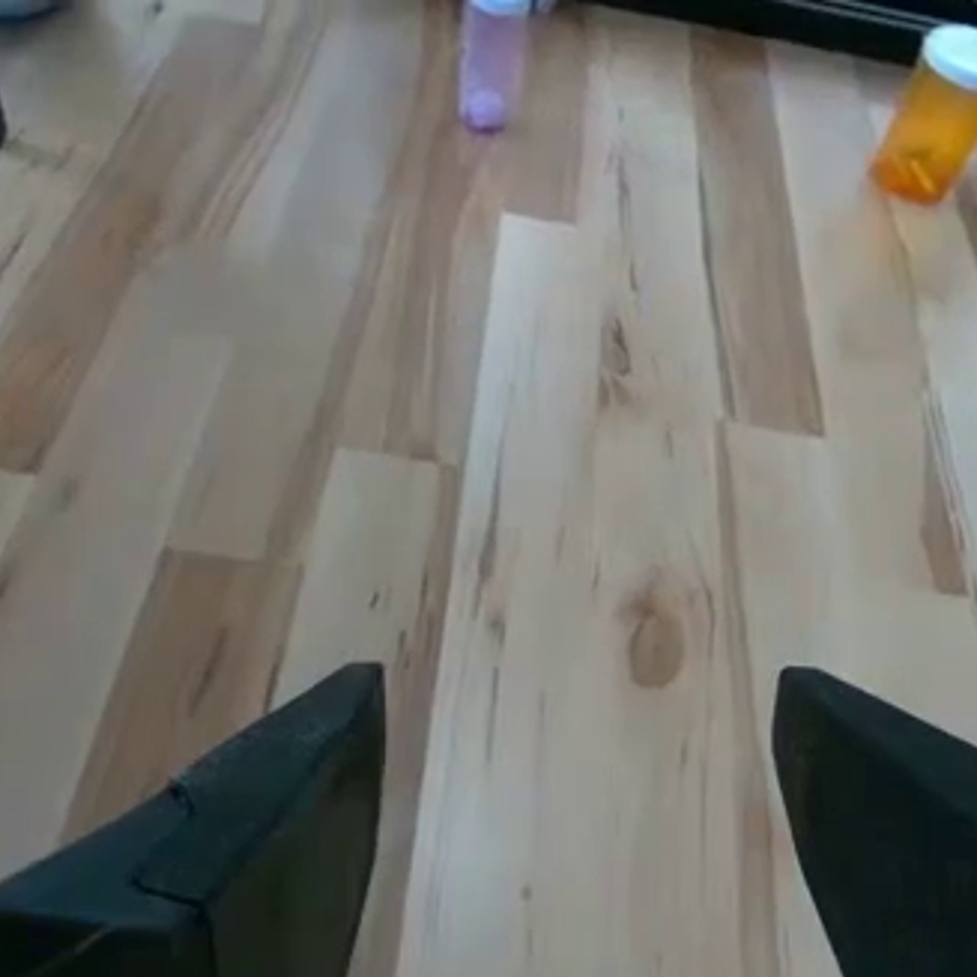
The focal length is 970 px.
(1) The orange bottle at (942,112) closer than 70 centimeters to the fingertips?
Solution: Yes.
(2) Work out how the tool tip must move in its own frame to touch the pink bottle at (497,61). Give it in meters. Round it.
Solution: Move 0.02 meters left, 0.11 meters up and 0.38 meters forward.
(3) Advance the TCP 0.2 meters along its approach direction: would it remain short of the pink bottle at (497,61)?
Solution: Yes.
